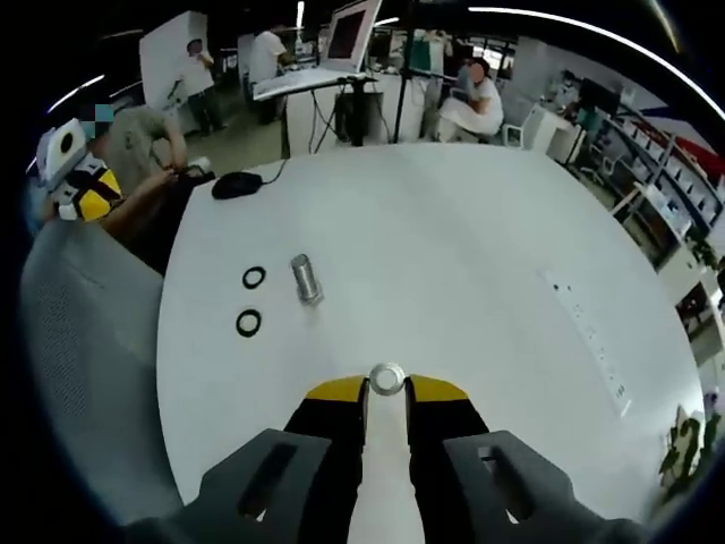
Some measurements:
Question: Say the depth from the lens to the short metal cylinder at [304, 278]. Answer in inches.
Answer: Somewhere near 9.2in.

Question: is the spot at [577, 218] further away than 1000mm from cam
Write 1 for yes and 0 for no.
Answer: 0

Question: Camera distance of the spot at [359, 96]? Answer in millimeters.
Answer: Estimated at 623mm.

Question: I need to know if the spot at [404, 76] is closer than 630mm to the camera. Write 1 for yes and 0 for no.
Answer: 0

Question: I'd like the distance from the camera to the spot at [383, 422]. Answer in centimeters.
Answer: Close to 19.4cm.

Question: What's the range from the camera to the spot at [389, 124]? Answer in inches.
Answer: Somewhere near 70.1in.

